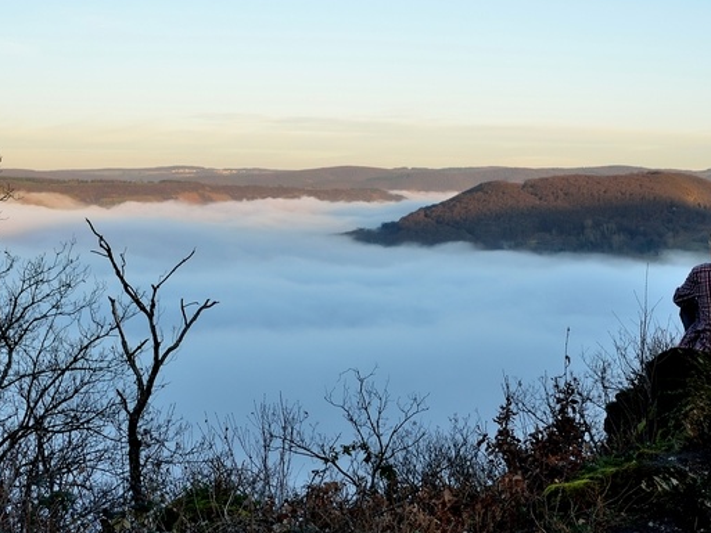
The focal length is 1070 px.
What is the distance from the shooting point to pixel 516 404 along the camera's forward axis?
9.94 m

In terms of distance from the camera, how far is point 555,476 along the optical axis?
8013mm

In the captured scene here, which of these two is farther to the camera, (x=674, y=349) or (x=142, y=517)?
(x=674, y=349)

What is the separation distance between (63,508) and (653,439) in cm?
471

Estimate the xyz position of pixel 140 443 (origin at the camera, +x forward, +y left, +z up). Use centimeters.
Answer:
(1848, 357, -299)

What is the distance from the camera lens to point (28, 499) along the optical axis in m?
4.52

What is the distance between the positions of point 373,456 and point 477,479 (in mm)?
835

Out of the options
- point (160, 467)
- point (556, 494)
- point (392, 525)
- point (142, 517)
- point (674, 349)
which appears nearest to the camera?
point (142, 517)

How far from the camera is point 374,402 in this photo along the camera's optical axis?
13.6 metres

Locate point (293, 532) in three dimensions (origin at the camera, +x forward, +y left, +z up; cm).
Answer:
(499, 28, -123)

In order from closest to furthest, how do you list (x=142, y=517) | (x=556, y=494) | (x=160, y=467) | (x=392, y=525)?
(x=142, y=517), (x=392, y=525), (x=556, y=494), (x=160, y=467)

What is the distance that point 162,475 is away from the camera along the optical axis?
1095 cm

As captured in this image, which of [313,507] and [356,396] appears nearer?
[313,507]

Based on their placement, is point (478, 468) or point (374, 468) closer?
point (374, 468)

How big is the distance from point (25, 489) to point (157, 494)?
6.93ft

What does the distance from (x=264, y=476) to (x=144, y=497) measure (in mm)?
653

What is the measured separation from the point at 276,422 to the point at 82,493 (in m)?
7.90

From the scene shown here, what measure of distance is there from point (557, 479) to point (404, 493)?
133cm

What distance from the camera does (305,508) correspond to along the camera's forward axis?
5.66 meters

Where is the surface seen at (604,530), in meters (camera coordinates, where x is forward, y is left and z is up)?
(6.72, -1.60, -1.71)

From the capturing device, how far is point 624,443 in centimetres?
831

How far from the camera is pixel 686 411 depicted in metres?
7.91

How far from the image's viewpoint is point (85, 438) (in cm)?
2234
